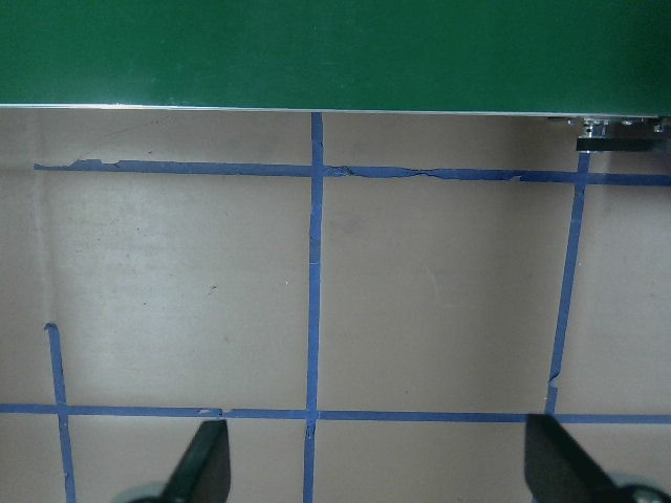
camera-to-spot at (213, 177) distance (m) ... 0.426
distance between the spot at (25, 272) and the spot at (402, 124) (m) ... 0.367
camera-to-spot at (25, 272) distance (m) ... 0.443
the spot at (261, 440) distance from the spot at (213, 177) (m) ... 0.262
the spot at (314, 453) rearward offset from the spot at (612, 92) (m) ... 0.139
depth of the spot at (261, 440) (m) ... 0.482
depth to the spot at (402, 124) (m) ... 0.418
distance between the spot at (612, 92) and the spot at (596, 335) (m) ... 0.232
